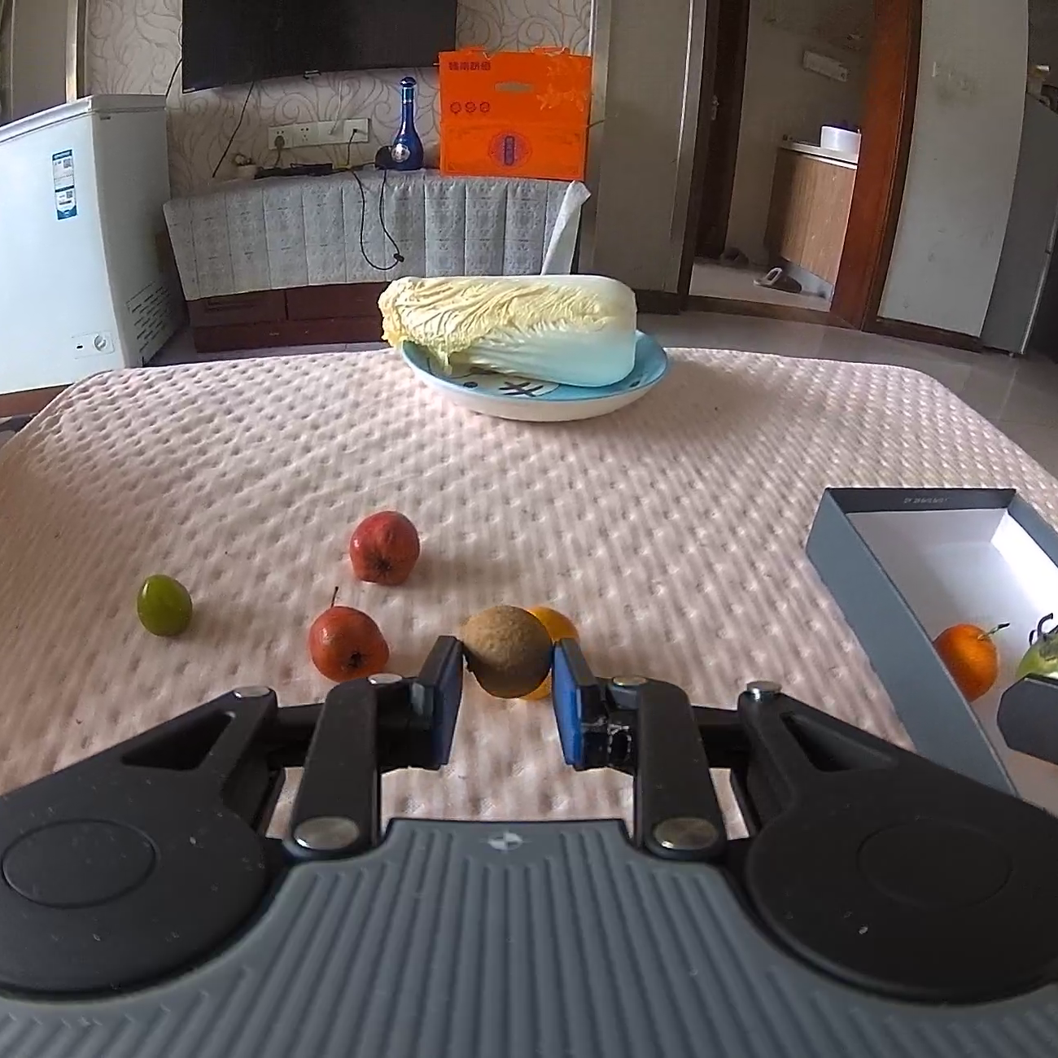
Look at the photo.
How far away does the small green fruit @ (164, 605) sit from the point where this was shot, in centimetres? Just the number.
23.6
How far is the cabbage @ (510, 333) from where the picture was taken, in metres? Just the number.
0.420
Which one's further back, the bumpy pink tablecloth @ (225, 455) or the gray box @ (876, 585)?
bumpy pink tablecloth
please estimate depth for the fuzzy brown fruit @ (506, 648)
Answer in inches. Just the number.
5.6
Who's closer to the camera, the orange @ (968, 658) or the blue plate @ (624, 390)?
orange
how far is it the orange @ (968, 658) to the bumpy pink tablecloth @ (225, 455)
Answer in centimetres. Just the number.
43.4
